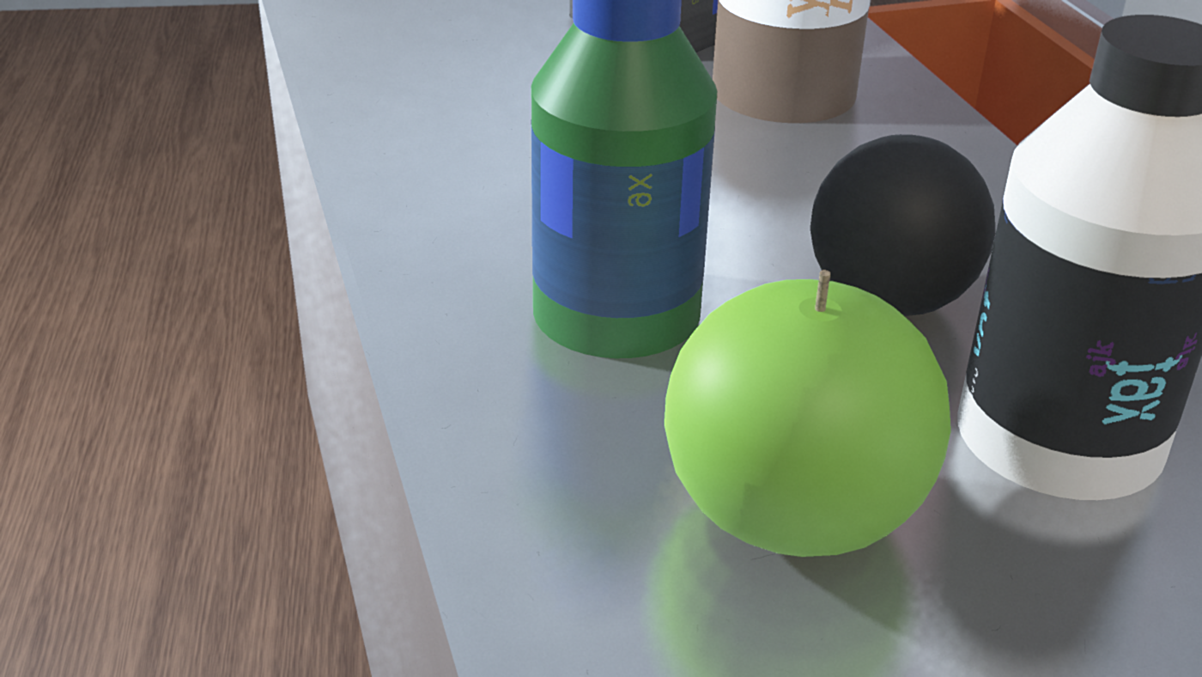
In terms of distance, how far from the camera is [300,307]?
0.747 m

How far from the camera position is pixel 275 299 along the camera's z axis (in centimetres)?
89.4

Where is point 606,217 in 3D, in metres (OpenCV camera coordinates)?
(0.002, -0.034, 0.400)

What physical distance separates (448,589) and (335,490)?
0.362m

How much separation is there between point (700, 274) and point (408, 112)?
18.3 cm

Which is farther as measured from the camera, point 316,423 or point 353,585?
point 316,423

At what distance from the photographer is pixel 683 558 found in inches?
14.09

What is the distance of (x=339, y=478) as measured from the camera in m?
0.646

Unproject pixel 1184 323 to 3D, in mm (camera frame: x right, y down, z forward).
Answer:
(145, -4, 349)

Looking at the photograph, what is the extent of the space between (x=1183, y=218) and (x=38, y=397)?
0.665 meters

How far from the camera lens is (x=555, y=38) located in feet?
2.047

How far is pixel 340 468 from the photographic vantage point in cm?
62.9

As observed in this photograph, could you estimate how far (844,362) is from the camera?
323 mm

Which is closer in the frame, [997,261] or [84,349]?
[997,261]

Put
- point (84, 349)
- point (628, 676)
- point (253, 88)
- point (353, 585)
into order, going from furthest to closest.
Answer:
point (253, 88)
point (84, 349)
point (353, 585)
point (628, 676)

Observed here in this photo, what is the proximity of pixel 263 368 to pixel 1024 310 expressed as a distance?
566mm

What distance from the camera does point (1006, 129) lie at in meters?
0.780
